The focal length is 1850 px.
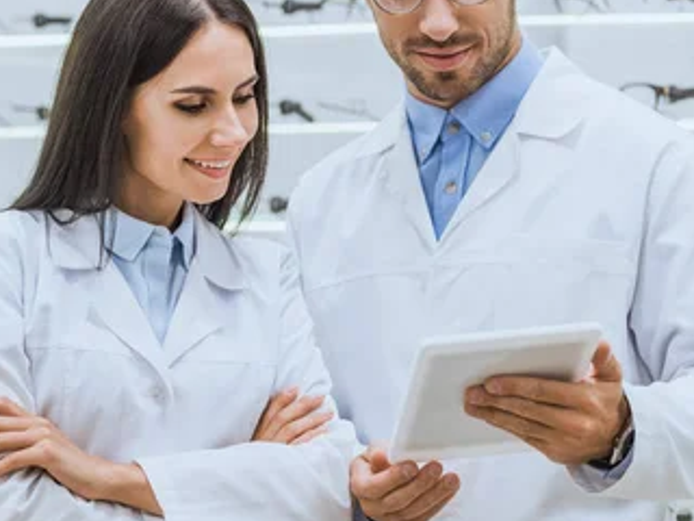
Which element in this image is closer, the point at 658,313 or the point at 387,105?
the point at 658,313

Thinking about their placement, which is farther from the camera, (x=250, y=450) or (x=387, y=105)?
(x=387, y=105)

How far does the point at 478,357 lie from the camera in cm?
204

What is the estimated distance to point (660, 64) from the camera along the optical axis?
4.76 meters

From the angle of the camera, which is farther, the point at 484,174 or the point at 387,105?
the point at 387,105

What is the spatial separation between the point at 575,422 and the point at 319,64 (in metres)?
2.89

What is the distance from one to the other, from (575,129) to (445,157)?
190mm

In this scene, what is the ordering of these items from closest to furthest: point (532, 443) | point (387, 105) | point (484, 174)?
point (532, 443)
point (484, 174)
point (387, 105)

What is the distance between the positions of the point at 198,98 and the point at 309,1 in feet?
8.70

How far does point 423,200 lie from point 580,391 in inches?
21.8

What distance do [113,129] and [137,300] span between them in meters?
0.23

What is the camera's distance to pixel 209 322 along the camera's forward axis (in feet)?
8.08

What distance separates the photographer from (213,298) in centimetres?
249

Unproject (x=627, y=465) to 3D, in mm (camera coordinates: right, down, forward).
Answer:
(340, 248, 2268)

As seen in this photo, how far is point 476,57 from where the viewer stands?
2.57 meters

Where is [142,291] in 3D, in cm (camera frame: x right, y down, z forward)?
(-27, 4, 247)

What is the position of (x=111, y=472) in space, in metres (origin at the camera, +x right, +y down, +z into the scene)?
(-0.30, 0.27, 2.32)

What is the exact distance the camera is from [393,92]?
4.88m

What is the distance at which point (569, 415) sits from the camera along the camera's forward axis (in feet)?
7.08

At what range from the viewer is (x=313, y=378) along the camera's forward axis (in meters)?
2.51

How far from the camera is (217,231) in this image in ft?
8.46

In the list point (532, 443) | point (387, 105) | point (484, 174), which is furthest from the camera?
point (387, 105)

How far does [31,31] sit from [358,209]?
2.77m
